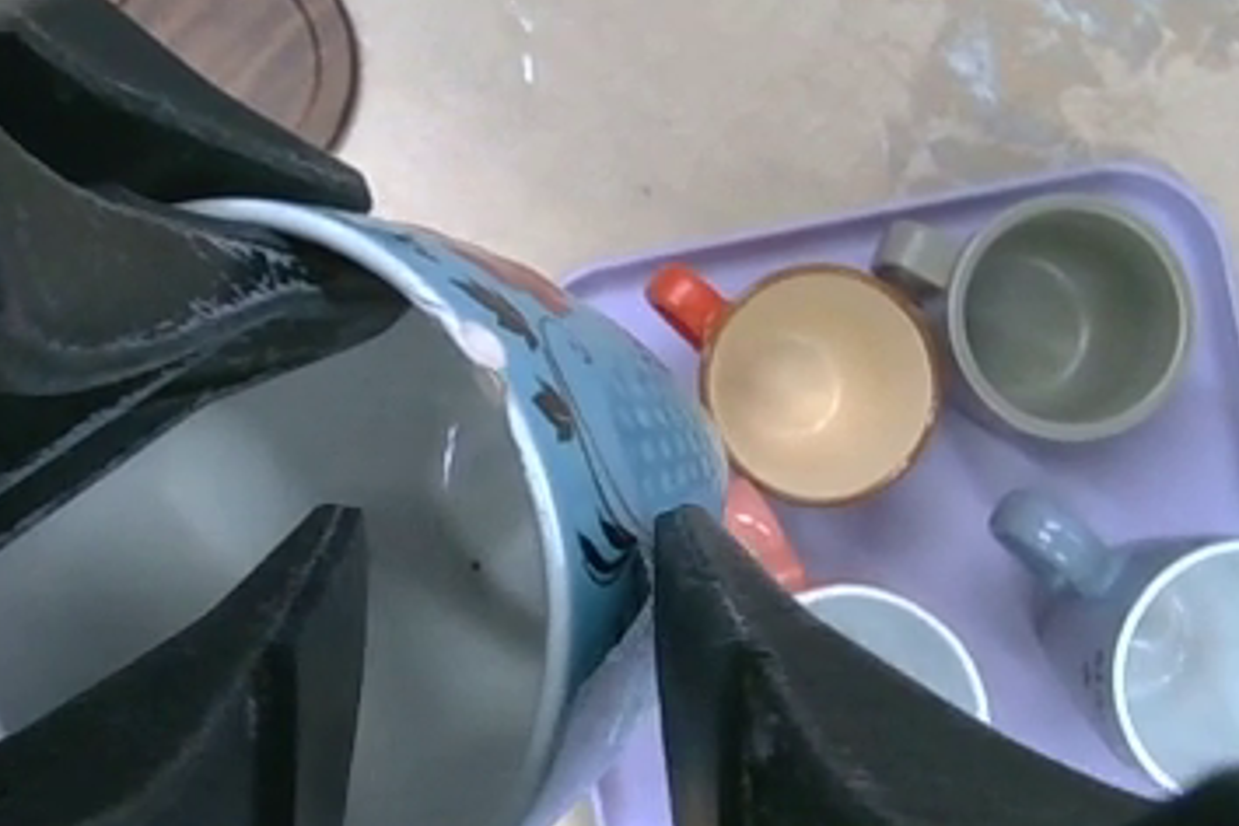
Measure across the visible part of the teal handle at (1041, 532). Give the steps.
Actual span ≈ 3.4 cm
Edges: (1005, 496), (1101, 592)
Apparent span = √((1101 − 1005)² + (592 − 496)²) = 136 px
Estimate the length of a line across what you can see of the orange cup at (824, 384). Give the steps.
Actual span ≈ 6.3 cm
Edges: (771, 279), (877, 488)
Apparent span = √((877 − 771)² + (488 − 279)²) = 234 px
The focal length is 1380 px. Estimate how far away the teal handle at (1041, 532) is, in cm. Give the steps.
Depth = focal length × actual span ÷ apparent span = 1380 × 3.4 ÷ 136 = 34.5 cm
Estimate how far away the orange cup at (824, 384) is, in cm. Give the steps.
Depth = focal length × actual span ÷ apparent span = 1380 × 6.3 ÷ 234 = 37.2 cm
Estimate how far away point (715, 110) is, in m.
0.429
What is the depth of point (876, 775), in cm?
7.7
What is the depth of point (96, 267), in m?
0.108
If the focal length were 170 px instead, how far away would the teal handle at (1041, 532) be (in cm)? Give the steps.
Depth = focal length × actual span ÷ apparent span = 170 × 3.4 ÷ 136 = 4.2 cm
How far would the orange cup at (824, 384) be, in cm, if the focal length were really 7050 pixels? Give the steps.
Depth = focal length × actual span ÷ apparent span = 7050 × 6.3 ÷ 234 = 189.8 cm
